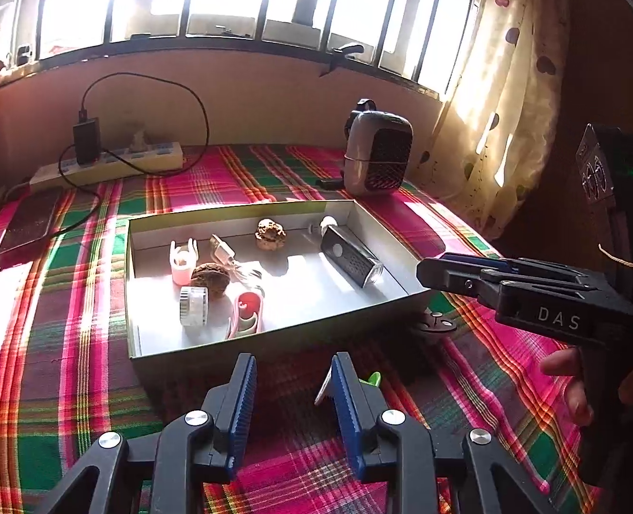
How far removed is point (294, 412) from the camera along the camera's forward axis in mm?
161

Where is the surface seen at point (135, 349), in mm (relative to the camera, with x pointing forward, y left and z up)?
(142, 106, -52)

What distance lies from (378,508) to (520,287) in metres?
0.14

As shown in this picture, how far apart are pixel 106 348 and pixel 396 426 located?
0.625ft

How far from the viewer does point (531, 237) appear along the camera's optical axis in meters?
0.78

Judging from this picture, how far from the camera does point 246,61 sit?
0.45 metres

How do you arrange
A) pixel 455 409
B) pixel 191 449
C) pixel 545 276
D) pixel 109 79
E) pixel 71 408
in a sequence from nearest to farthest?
1. pixel 191 449
2. pixel 71 408
3. pixel 545 276
4. pixel 455 409
5. pixel 109 79

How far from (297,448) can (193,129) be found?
0.54m

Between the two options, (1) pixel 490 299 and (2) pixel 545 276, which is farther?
(2) pixel 545 276

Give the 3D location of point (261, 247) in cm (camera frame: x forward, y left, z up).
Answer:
(26.9, 5.1, 0.9)

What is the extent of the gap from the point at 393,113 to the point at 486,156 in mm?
304

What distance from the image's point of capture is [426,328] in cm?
21.9

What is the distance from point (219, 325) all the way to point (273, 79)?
49.7cm

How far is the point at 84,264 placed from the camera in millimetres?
210

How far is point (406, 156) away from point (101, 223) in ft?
1.43

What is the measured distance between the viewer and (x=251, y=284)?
0.787 ft

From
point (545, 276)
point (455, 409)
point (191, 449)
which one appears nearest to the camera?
point (191, 449)

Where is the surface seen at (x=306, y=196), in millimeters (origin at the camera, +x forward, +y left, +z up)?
(405, 13, 85)

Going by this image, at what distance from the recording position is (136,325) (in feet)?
0.57

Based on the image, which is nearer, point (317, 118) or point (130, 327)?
point (130, 327)

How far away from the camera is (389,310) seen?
0.22 meters

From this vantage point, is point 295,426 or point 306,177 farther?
point 306,177

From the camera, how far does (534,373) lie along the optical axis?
0.749 ft
